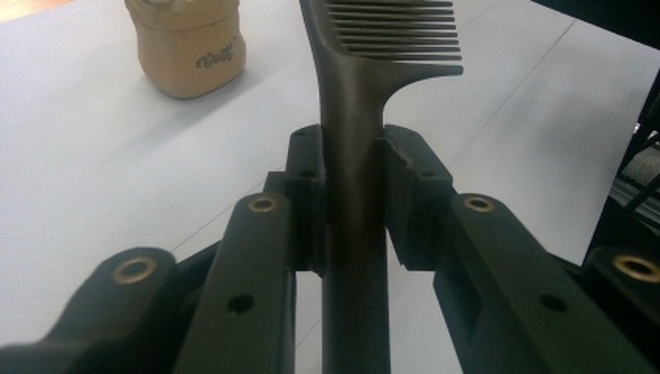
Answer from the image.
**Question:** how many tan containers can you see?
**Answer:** there's one tan container, near the top left.

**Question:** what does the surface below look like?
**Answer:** it's a plain white surface with a few thin lines running across it.

**Question:** What's the depth of the handle at column 354, row 141 in this frame? Answer in a sentence.
**Answer:** In this image, the depth of the handle at column 354, row 141 is roughly 9.9 cm.

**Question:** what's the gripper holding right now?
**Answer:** a dark comb, by its handle

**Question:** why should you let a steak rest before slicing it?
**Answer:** resting helps the meat hold on to its juices so it doesn't dry out when you cut it.

